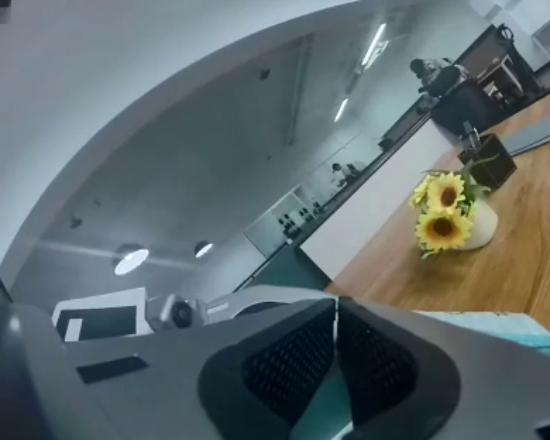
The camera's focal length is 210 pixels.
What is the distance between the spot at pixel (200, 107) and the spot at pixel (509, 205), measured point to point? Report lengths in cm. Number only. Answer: 301.4
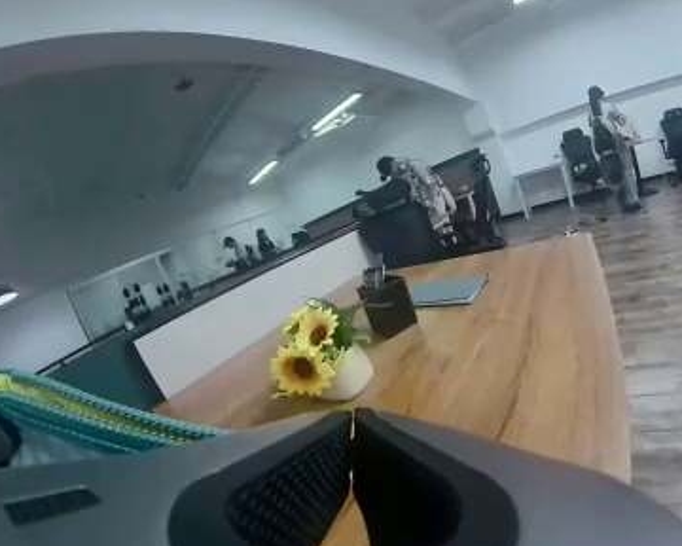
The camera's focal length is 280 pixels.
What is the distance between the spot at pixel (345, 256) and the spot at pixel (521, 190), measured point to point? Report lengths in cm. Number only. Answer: 425.4
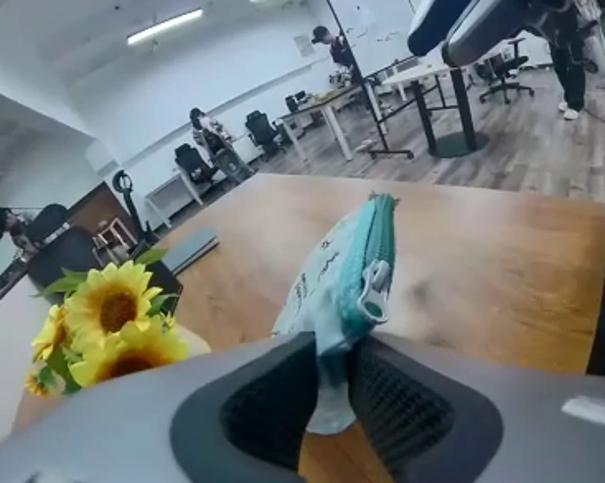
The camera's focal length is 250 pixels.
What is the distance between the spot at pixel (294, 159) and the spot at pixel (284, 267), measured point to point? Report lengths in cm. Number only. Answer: 394.6
